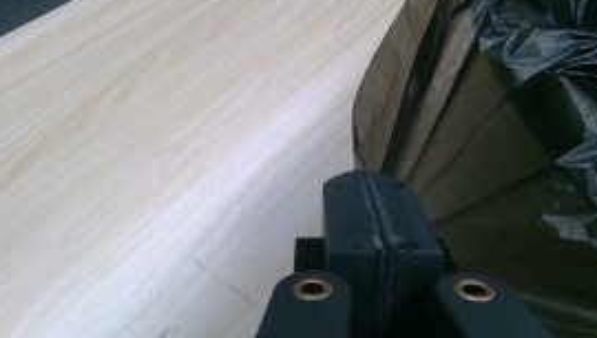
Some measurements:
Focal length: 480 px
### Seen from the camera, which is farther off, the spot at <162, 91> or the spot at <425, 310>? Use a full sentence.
Looking at the spot at <162, 91> and the spot at <425, 310>, the one further back is the spot at <162, 91>.

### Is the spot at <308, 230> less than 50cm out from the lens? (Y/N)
Y

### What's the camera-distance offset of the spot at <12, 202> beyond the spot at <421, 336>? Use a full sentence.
The distance from the camera to the spot at <12, 202> exceeds that to the spot at <421, 336> by 20.6cm.

